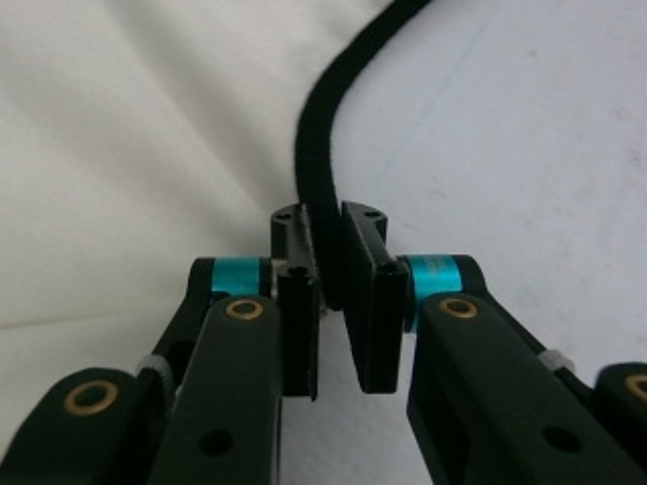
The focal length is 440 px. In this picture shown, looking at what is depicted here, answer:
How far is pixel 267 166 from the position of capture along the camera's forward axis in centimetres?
14.7

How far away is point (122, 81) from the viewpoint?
0.139 m

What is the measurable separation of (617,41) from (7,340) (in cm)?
24.3

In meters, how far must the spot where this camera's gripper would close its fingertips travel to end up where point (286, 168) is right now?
0.048

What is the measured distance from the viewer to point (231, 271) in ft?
0.290

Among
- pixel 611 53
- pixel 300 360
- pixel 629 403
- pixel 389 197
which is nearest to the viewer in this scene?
pixel 629 403

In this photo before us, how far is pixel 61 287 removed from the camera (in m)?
0.127

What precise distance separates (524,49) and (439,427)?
0.160m

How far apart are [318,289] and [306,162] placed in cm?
7.3

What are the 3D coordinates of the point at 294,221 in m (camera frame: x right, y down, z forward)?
(-0.007, -0.005, 0.101)

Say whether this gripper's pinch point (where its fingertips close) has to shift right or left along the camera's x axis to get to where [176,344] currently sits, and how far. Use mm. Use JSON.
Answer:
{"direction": "left", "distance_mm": 23}

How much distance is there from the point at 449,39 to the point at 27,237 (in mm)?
164

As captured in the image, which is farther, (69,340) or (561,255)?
(561,255)

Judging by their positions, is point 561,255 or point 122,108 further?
point 561,255

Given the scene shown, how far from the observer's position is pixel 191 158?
0.470 feet

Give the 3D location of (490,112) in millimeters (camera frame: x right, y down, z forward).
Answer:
(61, -49, 170)

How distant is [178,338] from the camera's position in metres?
0.072

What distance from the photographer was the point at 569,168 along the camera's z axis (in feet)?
0.555

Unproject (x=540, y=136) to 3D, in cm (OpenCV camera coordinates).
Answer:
(8.0, -3.9, 17.1)

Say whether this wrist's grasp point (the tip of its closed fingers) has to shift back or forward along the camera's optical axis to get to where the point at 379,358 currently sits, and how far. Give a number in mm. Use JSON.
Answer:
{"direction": "back", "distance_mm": 24}

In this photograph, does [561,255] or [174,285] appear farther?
[561,255]

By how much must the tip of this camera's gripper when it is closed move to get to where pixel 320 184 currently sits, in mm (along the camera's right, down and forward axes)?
(1, -25, 30)

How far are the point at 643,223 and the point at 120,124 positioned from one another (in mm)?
184

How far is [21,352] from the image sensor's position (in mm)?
120

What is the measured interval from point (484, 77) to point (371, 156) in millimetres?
55

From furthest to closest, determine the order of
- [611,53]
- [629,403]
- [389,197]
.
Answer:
[611,53]
[389,197]
[629,403]

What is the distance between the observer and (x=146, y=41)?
0.463 ft
